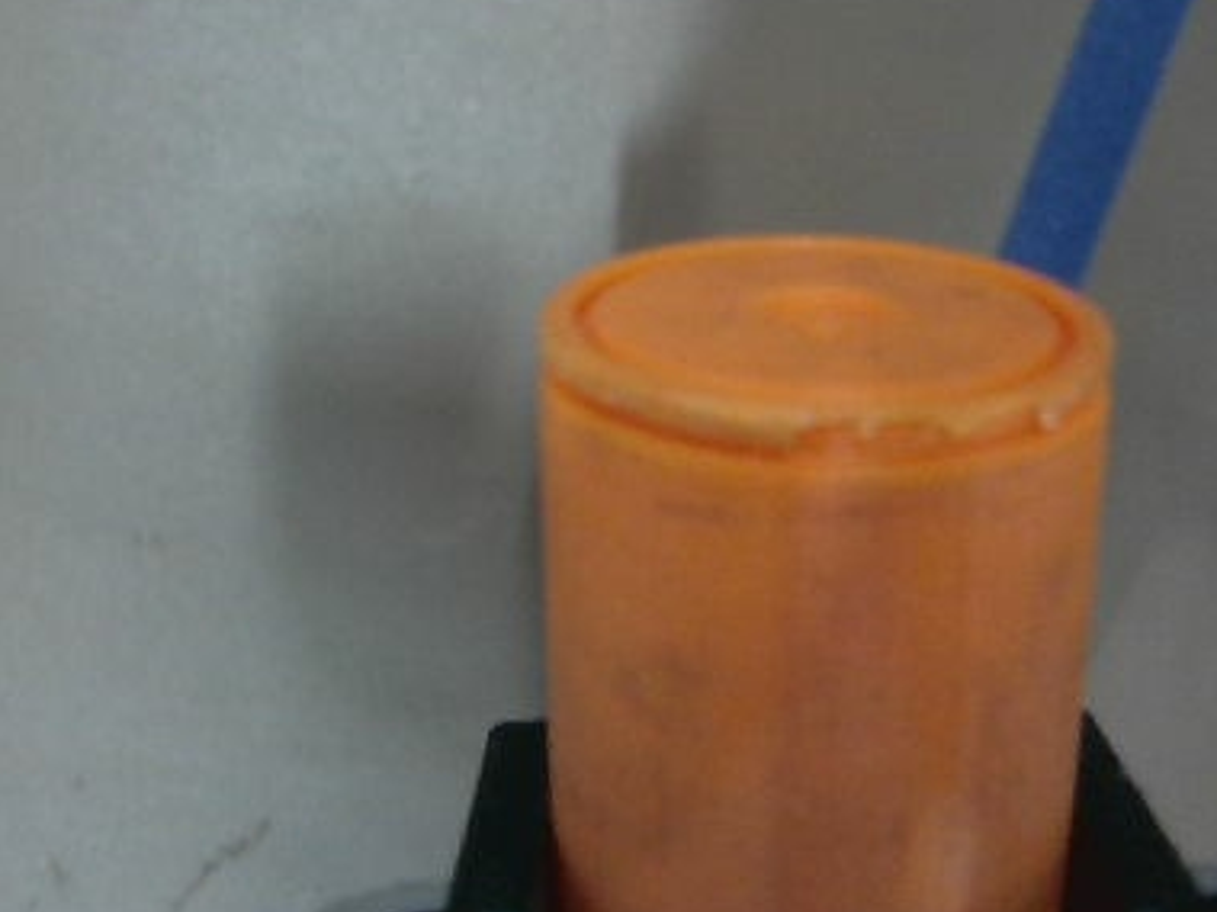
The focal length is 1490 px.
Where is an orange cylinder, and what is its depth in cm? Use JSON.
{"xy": [823, 451], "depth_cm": 10.6}
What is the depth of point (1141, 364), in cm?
16.4
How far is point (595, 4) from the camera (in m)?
0.15
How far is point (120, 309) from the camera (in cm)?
15.6
